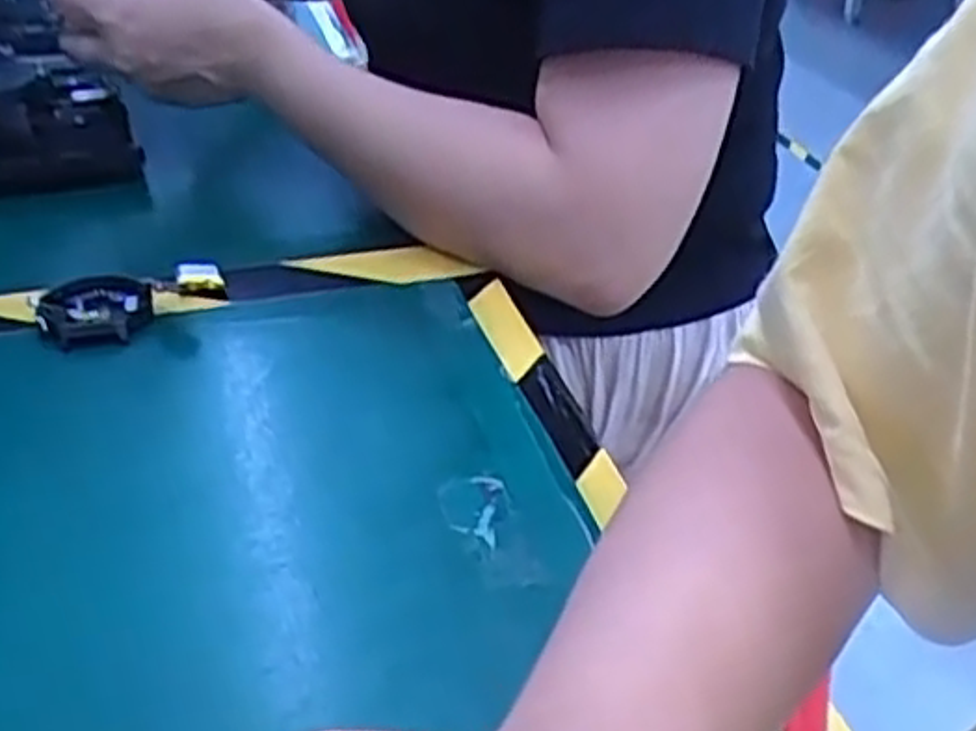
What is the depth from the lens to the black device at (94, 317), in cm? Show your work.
Opposite edges: (35, 316), (153, 304)
Real size parallel to the image plane ≈ 5.5 cm
Size in pixels = √((153 − 35)² + (316 − 304)²) = 119 px
Focal length ≈ 1100 px
Depth = focal length × real size ÷ size in pixels = 1100 × 5.5 ÷ 119 = 50.8 cm
